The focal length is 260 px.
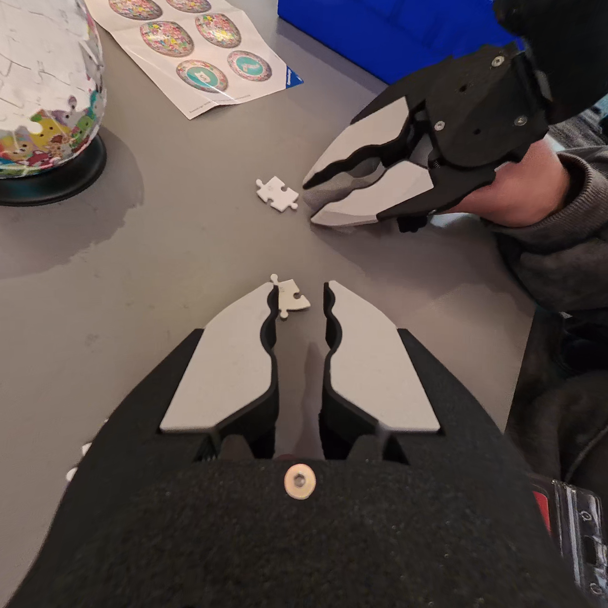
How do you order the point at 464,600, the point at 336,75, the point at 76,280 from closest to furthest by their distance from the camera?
the point at 464,600
the point at 76,280
the point at 336,75

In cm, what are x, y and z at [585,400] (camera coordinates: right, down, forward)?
(28.1, 9.7, 25.5)

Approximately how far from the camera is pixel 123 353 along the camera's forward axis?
15.1 cm

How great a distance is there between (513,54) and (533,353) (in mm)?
277

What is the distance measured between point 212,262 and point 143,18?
0.882ft

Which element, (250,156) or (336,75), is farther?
(336,75)

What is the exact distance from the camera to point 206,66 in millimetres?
251

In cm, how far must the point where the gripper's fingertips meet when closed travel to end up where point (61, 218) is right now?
16.5

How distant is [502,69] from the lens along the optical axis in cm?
15.1

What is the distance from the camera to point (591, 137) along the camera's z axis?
7.284 ft

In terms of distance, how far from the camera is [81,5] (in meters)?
0.119

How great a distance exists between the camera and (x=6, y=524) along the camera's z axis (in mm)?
115

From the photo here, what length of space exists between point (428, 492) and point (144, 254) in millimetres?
195

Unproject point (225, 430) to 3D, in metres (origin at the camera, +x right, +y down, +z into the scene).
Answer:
(-0.019, 0.031, 0.063)

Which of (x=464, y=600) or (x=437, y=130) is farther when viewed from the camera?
(x=437, y=130)

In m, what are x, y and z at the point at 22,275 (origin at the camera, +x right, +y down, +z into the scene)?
(-0.165, -0.017, 0.150)

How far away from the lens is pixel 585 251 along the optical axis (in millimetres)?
220

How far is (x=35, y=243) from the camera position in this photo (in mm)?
157

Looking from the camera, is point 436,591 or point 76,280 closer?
point 436,591

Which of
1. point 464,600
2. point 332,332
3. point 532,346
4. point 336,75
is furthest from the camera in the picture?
point 336,75

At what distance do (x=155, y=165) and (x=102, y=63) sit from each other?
0.212ft

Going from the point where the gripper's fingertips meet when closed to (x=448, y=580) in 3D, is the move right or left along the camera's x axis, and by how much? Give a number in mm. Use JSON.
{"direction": "right", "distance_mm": 23}

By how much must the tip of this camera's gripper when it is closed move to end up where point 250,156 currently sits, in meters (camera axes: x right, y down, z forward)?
(-0.047, -0.123, 0.086)

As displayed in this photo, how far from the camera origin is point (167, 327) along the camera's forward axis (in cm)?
16.2

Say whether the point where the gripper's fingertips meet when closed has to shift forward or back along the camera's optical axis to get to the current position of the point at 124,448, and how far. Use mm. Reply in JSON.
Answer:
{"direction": "back", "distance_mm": 85}

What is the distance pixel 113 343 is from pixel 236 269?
8.9cm

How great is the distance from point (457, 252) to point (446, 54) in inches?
8.97
